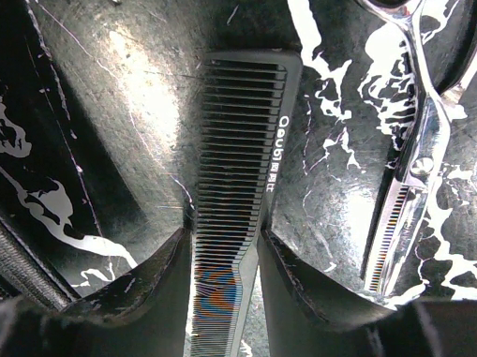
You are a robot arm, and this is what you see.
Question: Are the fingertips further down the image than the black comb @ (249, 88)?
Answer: Yes

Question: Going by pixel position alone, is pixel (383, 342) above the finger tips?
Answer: No

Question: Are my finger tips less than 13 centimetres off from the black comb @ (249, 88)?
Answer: Yes

